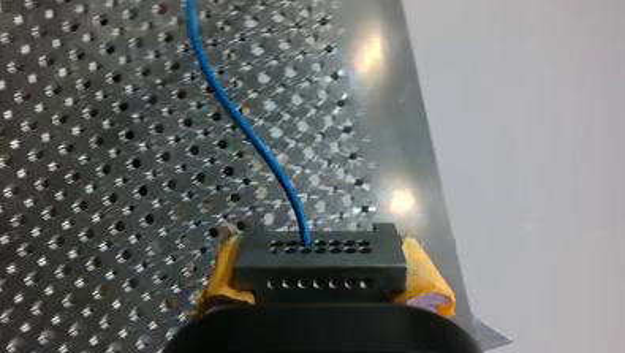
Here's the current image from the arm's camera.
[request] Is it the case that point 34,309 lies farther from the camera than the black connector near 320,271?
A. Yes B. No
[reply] A
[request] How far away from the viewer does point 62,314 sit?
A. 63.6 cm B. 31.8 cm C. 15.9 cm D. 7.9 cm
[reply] B
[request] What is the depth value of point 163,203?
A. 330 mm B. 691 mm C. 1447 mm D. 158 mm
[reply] A
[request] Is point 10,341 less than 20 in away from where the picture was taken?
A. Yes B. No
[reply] A
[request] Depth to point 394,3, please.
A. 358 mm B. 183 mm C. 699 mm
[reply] A
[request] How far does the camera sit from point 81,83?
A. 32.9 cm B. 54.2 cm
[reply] A
